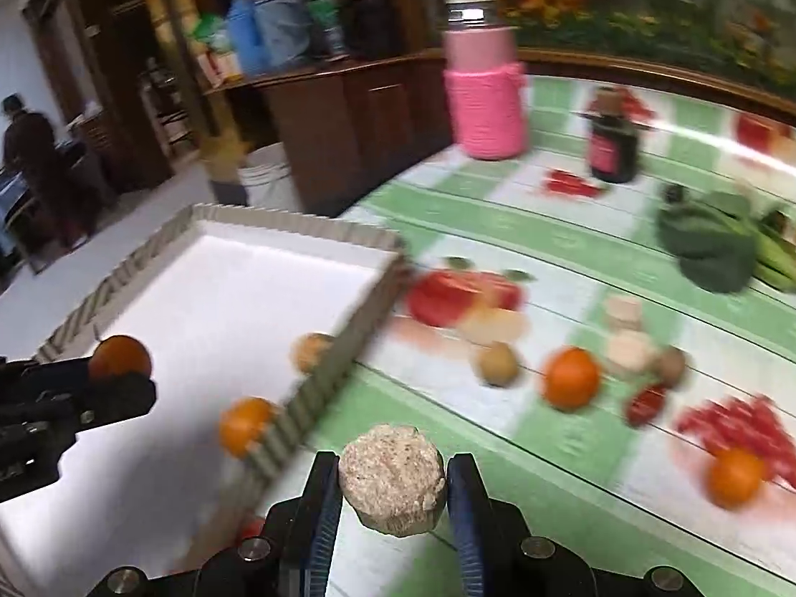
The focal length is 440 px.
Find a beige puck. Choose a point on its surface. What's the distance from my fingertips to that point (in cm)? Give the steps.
Where the fingertips would meet: pixel (395, 473), depth ≈ 12.9 cm
Beige puck: pixel (391, 489), depth ≈ 11.0 cm
Ahead = object depth − fingertip depth = 11.0 − 12.9 = -1.9 cm
Right of the fingertips ≈ -0.1 cm
Down from the fingertips ≈ -0.1 cm
Total distance = √(ahead² + right² + down²) = √((-1.9)² + (-0.1)² + (-0.1)²) = 1.9 cm
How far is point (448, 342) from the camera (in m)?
0.26
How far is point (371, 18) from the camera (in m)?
1.09
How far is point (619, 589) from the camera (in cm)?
6.6
